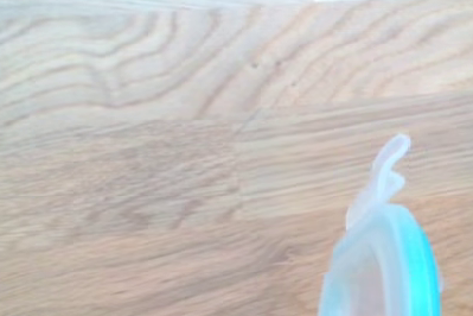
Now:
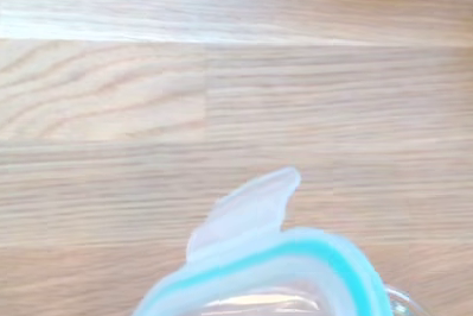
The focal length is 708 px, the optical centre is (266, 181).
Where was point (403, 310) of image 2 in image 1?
out of view
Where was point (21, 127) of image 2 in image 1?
[356, 88]
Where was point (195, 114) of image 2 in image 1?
out of view
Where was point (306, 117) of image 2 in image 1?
out of view
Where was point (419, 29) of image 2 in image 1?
out of view
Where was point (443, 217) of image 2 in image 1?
out of view
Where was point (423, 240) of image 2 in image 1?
out of view
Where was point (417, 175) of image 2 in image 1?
out of view
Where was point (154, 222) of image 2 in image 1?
out of view
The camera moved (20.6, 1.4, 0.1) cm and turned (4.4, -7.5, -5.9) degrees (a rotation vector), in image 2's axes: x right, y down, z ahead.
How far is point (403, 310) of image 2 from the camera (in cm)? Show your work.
Match in image 1: out of view, so can't triangulate
Depth ~ 33.1 cm
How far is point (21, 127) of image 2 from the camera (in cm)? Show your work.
Match in image 1: (356, 88)
Lens distortion: small
With the camera's turn undone = (356, 88) rotated by (-4.4, 7.5, 5.9) degrees = (458, 156)
Disparity in x = 458 - 21 = 437 px
Pixels from centre = 458 - 266 = 192 px
Depth = (focal length * move right - pixels from centre * move ahead) / disparity = (708 * 20.6 - 192 * 0.1) / 437 = (14584.8 - 19.2) / 437 = 14565.6 / 437 = 33.3 cm
